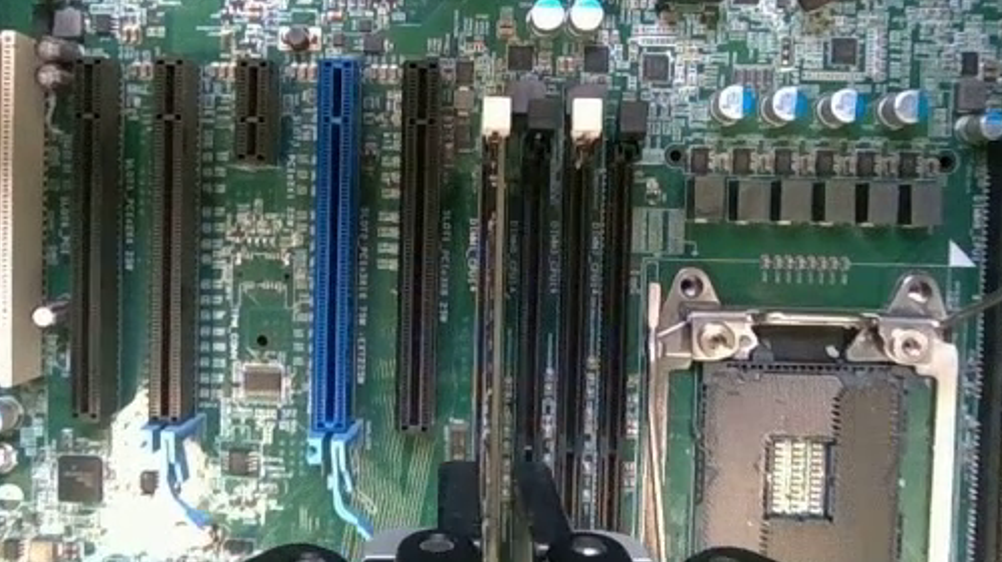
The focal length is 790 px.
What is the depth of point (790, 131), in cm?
19.4
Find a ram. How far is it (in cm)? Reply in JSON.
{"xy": [498, 360], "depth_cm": 19.5}
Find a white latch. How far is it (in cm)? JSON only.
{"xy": [496, 117], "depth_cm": 17.9}
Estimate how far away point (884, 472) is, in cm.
19.4
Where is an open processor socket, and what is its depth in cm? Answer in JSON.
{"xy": [800, 466], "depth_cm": 19.4}
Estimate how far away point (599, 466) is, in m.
0.196
